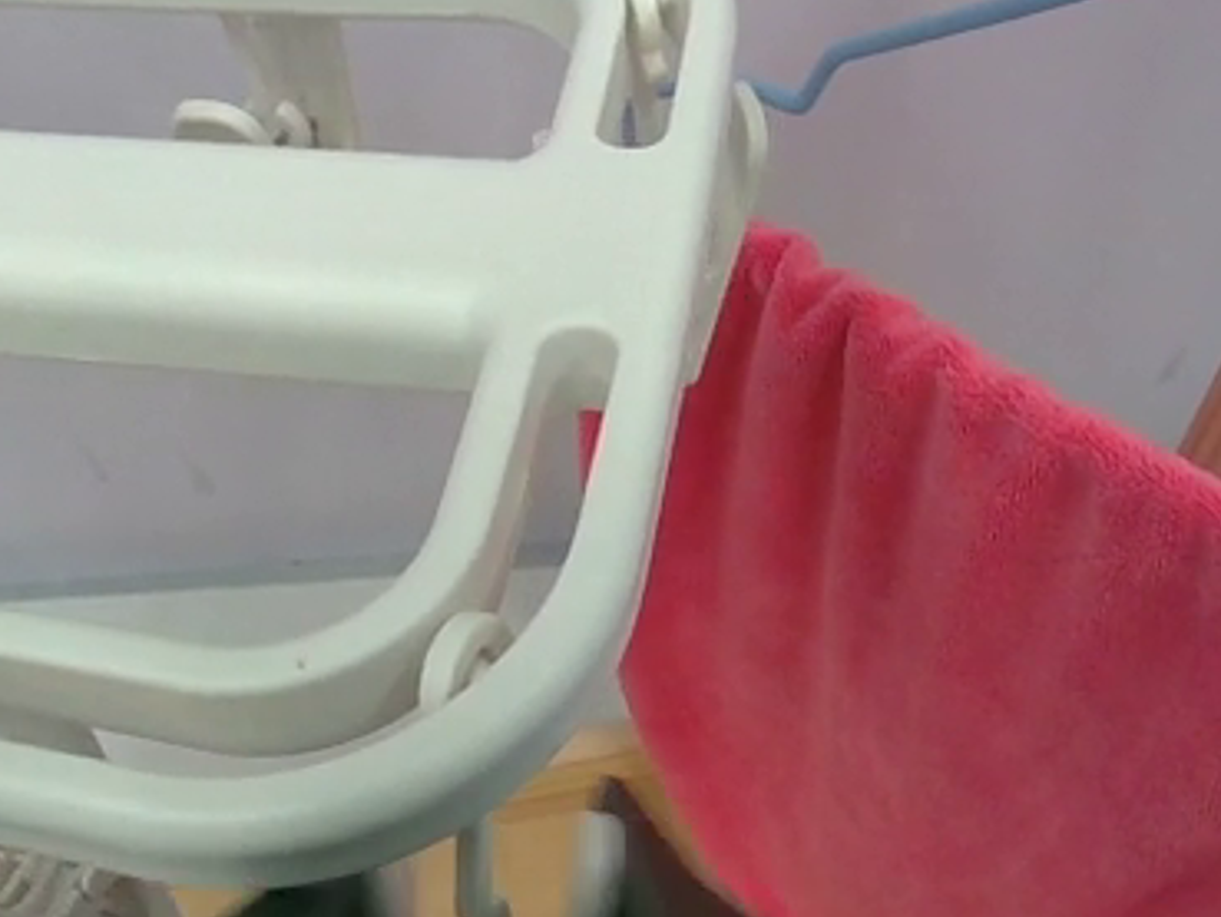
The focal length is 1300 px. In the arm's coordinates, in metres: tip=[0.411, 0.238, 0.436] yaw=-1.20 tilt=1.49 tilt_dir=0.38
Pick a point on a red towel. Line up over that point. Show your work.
Red towel: pixel (1024, 720)
Where the gripper would land: (483, 795)
Gap right in the picture ≈ 0.116 m
Gap up in the picture ≈ 0.091 m
Picture right, in the arm's axes = (cos(yaw), sin(yaw)) = (cos(-1.20), sin(-1.20)) = (0.362, -0.932)
Picture up, in the arm's axes = (-sin(yaw), cos(yaw)) = (0.932, 0.362)
Move = gap right × picture right + gap up × picture up = 0.116 × (0.362, -0.932) + 0.091 × (0.932, 0.362) = (0.127, -0.075) m
Goal = tip + move = (0.411, 0.238) + (0.127, -0.075) = (0.538, 0.163) m
Length of the move = √(0.127² + (-0.075)²) = 0.147 m
Lined up to begin with (within 0.02 m)? 0.147 ≥ 0.02, so no
